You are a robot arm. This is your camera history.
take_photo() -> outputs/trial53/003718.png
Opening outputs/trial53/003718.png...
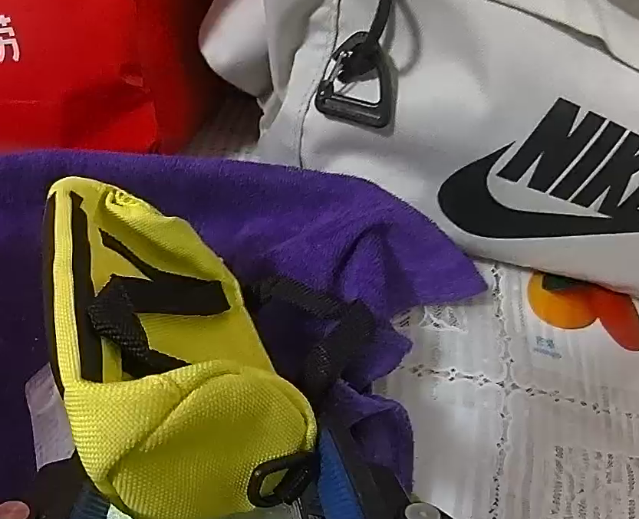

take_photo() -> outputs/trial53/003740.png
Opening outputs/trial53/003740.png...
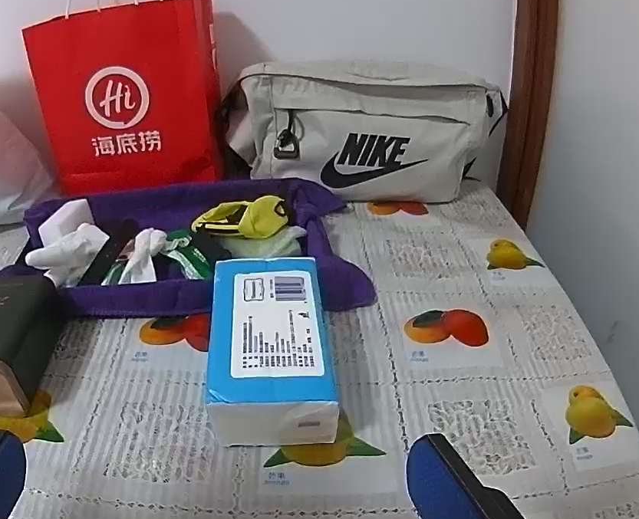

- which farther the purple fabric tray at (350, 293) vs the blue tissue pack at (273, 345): The purple fabric tray.
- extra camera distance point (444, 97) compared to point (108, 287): 18.9 cm.
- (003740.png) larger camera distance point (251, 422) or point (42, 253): Point (42, 253).
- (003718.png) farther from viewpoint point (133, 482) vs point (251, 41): Point (251, 41).
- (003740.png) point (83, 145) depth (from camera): 56.6 cm.
